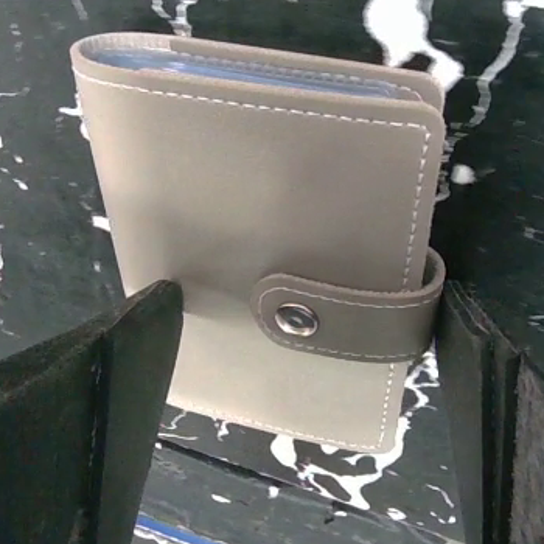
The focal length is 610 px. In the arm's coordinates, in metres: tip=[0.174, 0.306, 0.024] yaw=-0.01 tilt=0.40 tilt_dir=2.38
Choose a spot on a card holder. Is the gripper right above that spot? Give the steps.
Card holder: pixel (268, 177)
Where the gripper would land: (306, 290)
Error right in the picture: about -0.004 m
Error up in the picture: about 0.038 m
Picture right, in the arm's axes = (cos(yaw), sin(yaw)) = (cos(-0.01), sin(-0.01)) = (1.000, -0.010)
Picture up, in the arm's axes = (-sin(yaw), cos(yaw)) = (0.010, 1.000)
Move = error right * picture right + error up * picture up = -0.004 * (1.000, -0.010) + 0.038 * (0.010, 1.000) = (-0.004, 0.038) m
New position = tip + move = (0.174, 0.306) + (-0.004, 0.038) = (0.170, 0.344) m
Length of the move = sqrt((-0.004)^2 + 0.038^2) = 0.038 m
Lined up (within 0.02 m)? 0.038 >= 0.02, so no
